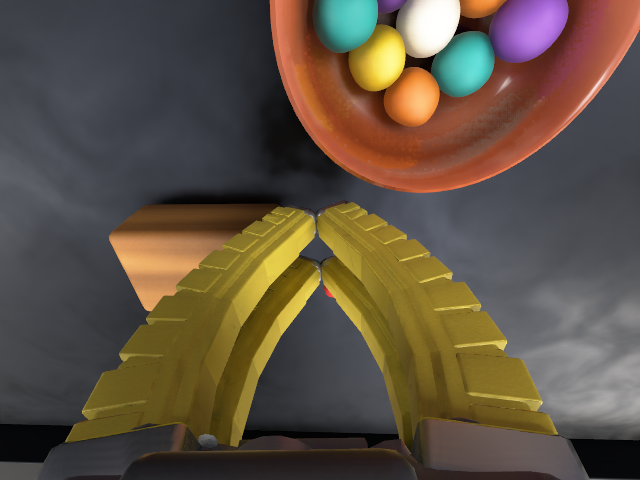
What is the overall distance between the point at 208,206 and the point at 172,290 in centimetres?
5.4

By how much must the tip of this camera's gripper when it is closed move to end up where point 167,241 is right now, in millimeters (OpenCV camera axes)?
(-80, -1, 1)

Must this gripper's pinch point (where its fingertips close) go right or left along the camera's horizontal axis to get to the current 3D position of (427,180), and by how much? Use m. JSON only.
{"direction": "right", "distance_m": 0.048}

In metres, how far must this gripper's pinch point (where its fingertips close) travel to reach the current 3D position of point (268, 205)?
0.046

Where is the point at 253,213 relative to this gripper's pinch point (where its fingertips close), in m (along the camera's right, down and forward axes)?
(-0.038, -0.017, 0.017)

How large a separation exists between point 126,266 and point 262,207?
0.270 feet

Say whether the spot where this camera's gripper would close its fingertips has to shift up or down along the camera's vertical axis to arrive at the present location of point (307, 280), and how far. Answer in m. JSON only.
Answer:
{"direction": "down", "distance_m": 0.018}

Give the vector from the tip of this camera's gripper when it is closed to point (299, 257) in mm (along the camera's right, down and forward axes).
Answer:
(-10, 7, 4)

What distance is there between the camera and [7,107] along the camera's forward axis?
0.150m

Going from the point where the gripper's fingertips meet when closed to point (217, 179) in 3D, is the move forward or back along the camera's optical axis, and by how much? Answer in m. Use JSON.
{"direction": "forward", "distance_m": 0.023}

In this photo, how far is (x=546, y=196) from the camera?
172 mm

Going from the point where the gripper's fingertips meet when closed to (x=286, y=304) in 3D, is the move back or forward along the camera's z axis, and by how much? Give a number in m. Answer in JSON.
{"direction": "back", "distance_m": 0.022}

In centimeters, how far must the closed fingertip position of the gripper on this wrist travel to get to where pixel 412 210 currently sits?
7.1

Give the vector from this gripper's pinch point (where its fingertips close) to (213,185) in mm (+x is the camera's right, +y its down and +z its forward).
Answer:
(-65, -35, 26)

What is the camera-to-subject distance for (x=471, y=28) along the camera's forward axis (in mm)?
122

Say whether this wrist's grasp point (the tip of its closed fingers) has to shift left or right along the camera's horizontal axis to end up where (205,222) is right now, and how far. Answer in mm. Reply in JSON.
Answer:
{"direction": "left", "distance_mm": 63}

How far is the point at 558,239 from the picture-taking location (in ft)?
0.619

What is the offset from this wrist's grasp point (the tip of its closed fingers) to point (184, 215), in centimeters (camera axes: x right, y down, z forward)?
(-7.8, -1.6, 1.6)

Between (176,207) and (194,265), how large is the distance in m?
0.041

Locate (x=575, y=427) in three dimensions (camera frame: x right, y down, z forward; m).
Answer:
(0.299, 0.219, 0.329)
